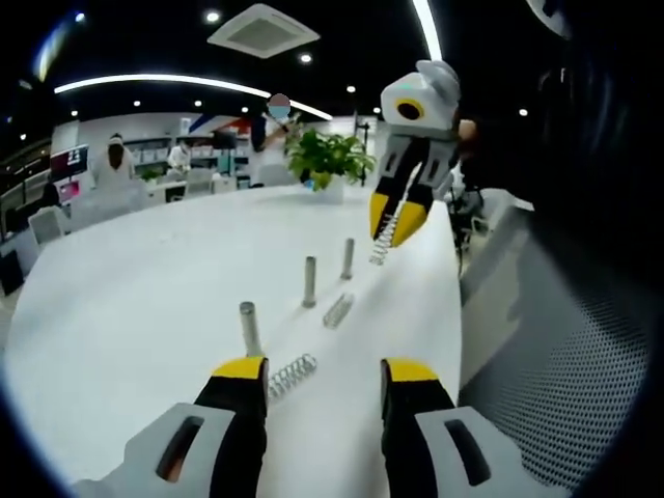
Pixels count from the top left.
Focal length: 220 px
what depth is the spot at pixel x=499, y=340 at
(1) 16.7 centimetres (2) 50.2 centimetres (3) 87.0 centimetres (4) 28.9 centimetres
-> 1
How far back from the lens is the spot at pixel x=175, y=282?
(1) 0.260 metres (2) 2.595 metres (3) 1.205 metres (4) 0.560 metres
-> 1
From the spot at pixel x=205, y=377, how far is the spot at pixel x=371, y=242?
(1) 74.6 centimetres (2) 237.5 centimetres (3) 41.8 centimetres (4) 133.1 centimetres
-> 3
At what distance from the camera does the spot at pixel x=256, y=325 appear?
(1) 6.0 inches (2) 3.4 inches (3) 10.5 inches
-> 1
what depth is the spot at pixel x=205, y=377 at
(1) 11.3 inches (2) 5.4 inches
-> 2
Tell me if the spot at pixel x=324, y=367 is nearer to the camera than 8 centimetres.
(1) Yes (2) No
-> 2
